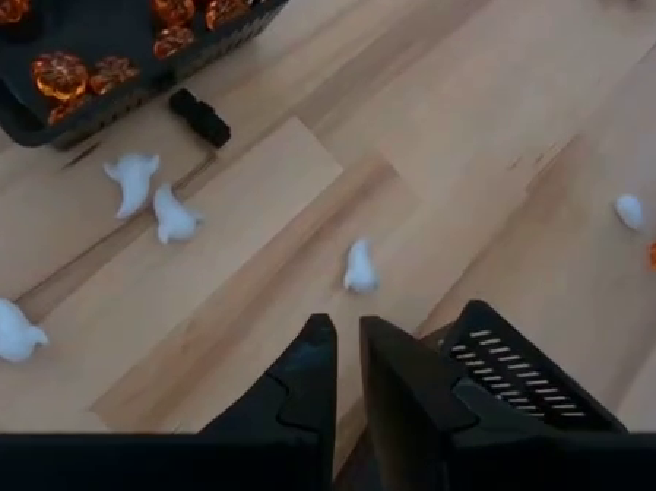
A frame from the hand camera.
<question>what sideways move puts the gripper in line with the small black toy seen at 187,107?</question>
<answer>left: 7.4 cm</answer>
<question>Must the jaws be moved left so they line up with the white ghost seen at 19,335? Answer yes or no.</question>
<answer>yes</answer>
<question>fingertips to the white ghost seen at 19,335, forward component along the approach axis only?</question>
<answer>7.7 cm</answer>
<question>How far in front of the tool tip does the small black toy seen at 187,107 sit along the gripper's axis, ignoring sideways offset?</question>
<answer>15.2 cm</answer>
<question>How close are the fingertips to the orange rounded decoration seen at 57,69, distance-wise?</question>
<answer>20.0 cm</answer>
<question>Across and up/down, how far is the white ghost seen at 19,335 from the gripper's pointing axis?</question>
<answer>left: 13.4 cm, down: 4.2 cm</answer>
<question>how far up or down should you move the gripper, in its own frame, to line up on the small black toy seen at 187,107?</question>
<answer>up: 4.6 cm</answer>
